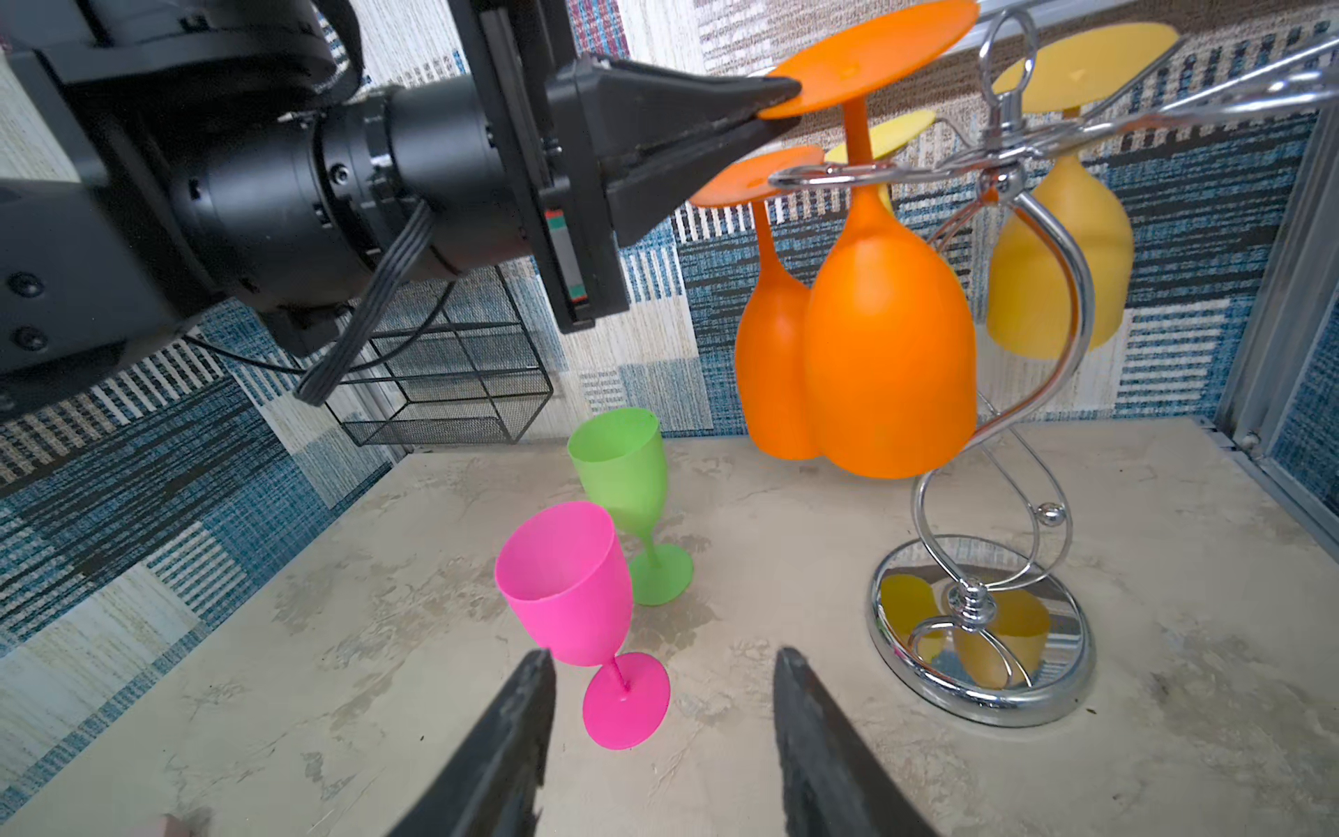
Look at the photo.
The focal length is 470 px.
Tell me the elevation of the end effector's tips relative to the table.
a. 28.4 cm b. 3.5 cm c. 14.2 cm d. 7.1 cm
a
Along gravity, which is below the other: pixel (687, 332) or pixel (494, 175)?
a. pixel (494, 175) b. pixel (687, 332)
b
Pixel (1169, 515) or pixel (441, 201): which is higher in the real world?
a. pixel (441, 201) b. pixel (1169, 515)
a
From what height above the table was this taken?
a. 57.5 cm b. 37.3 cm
b
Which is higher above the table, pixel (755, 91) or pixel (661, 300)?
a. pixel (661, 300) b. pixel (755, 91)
b
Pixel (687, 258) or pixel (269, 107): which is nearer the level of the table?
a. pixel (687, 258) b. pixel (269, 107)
a
